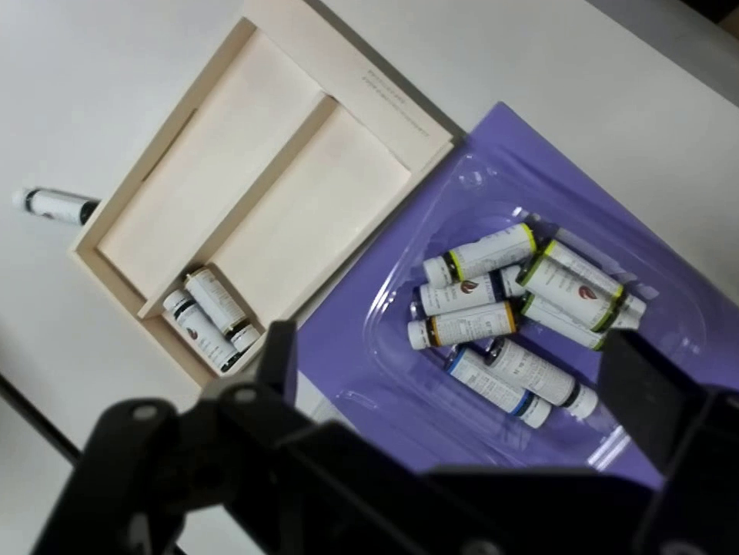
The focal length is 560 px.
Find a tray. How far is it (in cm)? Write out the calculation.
Position in the image: (311, 211)
Edge pixels: (172, 112), (339, 267)
Size in pixels = sqrt((339 - 172)**2 + (267 - 112)**2) = 228 px
Actual size ~ 18.5 cm
Distance from the camera = focal length * actual size / size in pixels = 560 * 18.5 / 228 = 45.4 cm
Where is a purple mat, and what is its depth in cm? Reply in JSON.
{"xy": [736, 346], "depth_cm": 38.3}
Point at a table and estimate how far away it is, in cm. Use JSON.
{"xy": [80, 93], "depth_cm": 49.3}
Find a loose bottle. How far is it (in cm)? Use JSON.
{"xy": [56, 206], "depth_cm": 49.9}
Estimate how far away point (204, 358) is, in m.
0.482
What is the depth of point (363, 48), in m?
0.423
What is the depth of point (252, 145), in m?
0.452
